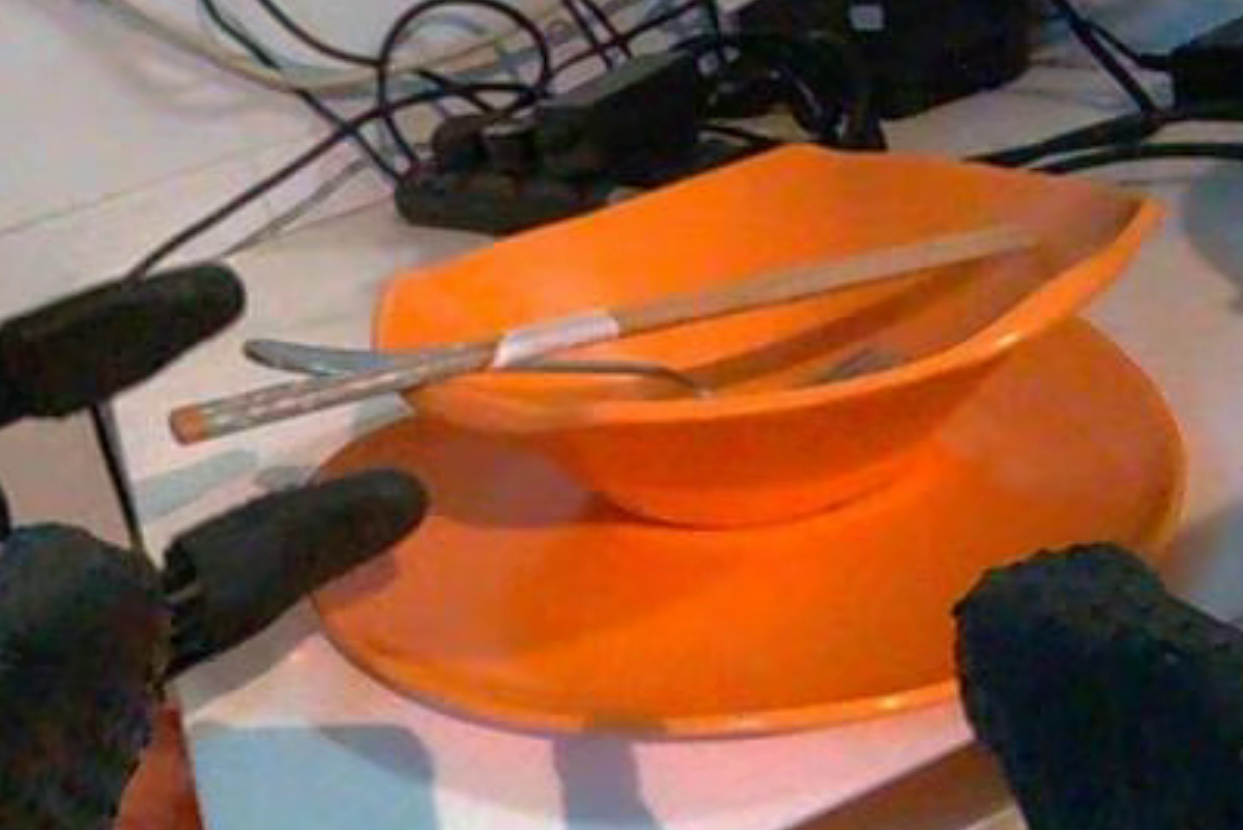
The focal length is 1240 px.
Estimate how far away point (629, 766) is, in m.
0.25
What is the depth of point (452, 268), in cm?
37.8
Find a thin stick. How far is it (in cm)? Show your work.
Location: (539, 334)
Edge pixels: (171, 428), (1021, 230)
Apparent span = √((1021 - 171)² + (428 - 230)²) = 873 px
True span ≈ 21.4 cm
Distance from the camera = focal length · true span / apparent span = 1240 · 21.4 / 873 = 30.4 cm
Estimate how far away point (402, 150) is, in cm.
74.4
